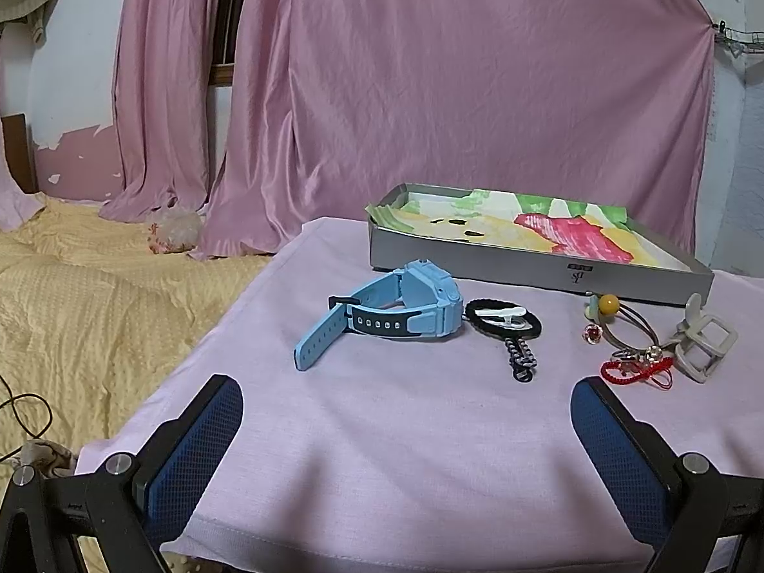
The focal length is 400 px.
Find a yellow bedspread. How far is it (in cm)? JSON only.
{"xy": [85, 319], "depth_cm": 60.2}
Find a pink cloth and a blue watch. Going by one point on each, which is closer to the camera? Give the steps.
Pink cloth: pixel (462, 8), depth ≈ 98.5 cm
Blue watch: pixel (429, 311), depth ≈ 23.4 cm
Compare the depths: 23.4 < 98.5
Closer: blue watch
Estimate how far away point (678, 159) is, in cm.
105.3
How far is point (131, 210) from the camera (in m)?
1.331
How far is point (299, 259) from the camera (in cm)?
34.4
